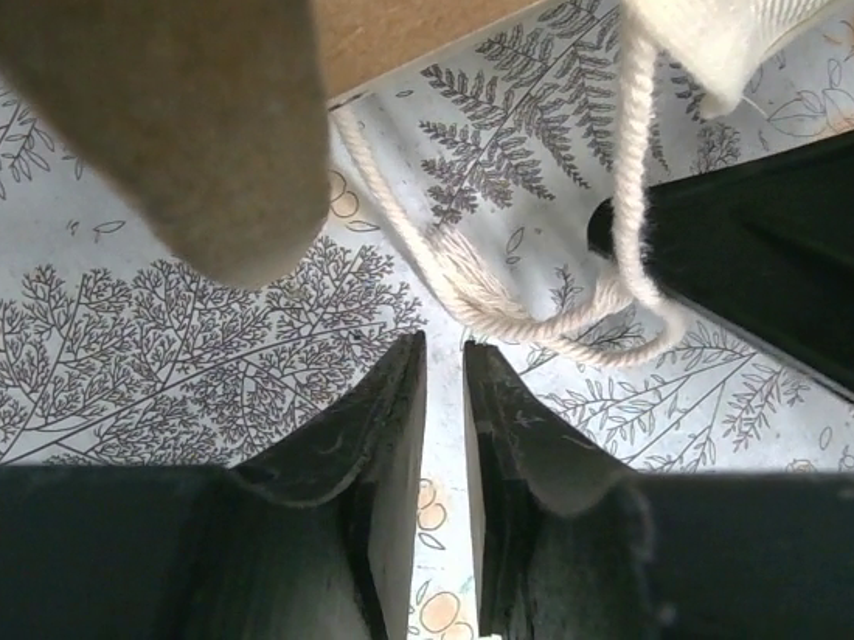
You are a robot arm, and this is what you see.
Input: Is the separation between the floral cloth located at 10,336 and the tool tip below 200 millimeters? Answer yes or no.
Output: yes
